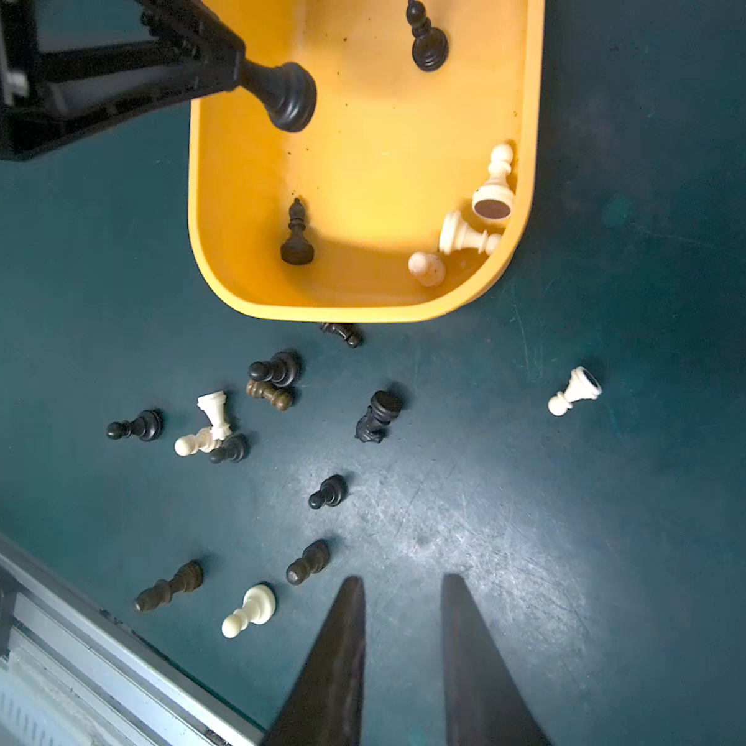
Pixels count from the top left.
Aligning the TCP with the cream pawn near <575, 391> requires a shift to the right.
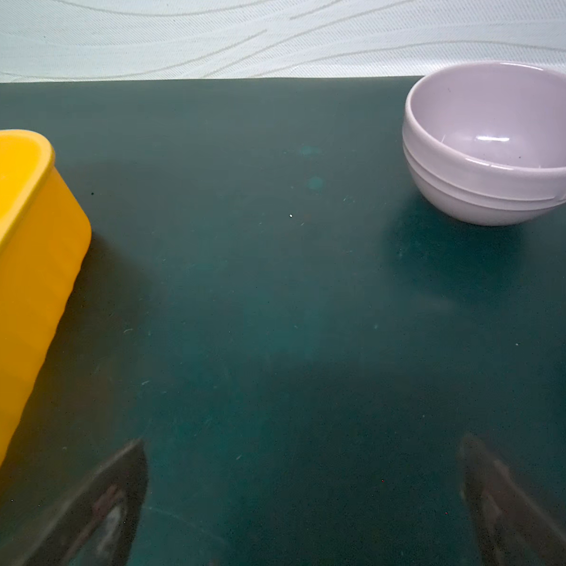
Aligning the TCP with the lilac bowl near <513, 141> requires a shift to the right.
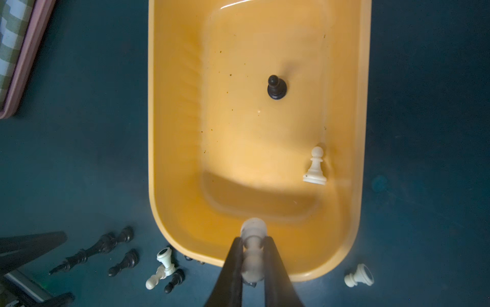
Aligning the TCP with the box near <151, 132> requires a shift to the left.
